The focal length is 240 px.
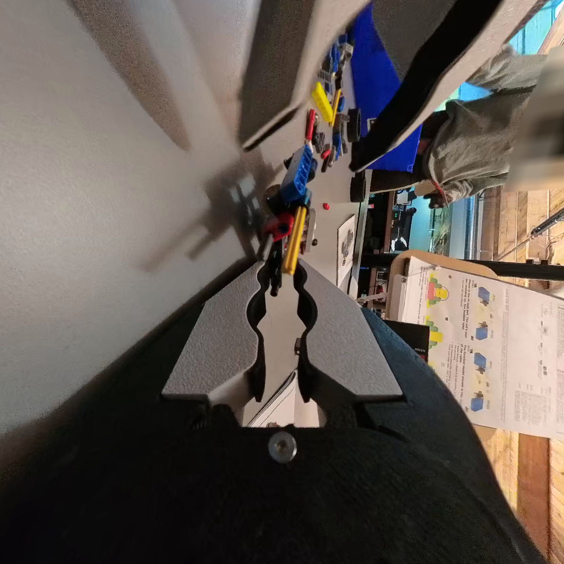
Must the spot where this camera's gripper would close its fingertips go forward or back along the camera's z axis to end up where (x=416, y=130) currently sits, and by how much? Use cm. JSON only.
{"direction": "forward", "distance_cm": 25.7}

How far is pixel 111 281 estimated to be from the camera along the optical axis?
0.07m

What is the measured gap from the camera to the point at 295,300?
220mm

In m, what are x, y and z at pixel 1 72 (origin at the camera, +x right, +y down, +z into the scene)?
(-0.056, -0.042, 0.048)

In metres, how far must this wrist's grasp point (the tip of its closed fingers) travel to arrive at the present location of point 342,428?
0.11

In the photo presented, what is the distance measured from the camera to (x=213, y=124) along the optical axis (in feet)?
0.34

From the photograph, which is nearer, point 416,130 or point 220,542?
point 220,542

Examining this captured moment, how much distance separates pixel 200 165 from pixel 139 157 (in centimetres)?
2.8

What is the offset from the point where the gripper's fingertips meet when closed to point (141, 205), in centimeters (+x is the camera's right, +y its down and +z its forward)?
(-4.6, -1.1, -7.6)

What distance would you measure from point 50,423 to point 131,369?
20mm

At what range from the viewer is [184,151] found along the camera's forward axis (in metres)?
0.09

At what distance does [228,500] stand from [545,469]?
6.27 meters

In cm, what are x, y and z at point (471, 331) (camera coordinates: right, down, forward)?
(37.2, 9.7, 46.4)

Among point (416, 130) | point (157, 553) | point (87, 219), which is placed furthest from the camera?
point (416, 130)

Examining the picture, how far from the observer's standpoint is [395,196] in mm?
1813

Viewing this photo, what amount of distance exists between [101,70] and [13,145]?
0.03 metres

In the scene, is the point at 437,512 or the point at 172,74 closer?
the point at 437,512

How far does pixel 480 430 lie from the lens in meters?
0.43

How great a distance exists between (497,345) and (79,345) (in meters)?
0.63

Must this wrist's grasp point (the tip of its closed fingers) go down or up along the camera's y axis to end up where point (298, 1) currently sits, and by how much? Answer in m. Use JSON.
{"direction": "up", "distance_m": 0.049}

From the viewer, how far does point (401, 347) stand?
0.254ft

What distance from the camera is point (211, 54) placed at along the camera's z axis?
0.320 feet

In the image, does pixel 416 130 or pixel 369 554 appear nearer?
pixel 369 554

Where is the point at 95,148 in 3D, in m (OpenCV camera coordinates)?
(-0.050, -0.036, 0.064)

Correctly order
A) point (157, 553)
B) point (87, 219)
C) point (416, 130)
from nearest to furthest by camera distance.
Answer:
point (157, 553) < point (87, 219) < point (416, 130)

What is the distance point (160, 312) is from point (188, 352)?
0.076ft

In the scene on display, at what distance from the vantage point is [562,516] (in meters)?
3.29
